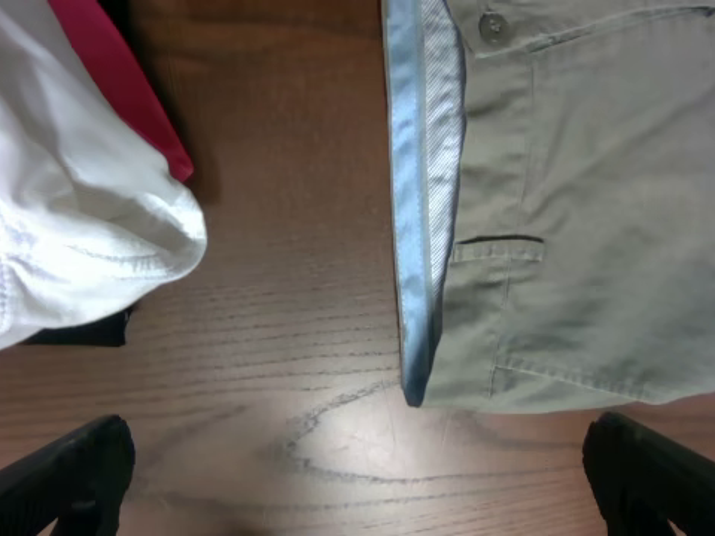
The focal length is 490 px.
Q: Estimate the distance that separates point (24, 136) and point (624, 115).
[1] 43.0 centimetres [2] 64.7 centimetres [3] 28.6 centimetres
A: 3
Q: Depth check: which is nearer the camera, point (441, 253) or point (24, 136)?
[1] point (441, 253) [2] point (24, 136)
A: 2
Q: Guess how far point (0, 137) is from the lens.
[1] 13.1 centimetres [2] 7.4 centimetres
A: 1
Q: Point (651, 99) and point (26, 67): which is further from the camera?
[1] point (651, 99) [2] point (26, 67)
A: 1
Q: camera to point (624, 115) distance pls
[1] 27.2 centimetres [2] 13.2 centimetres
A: 1
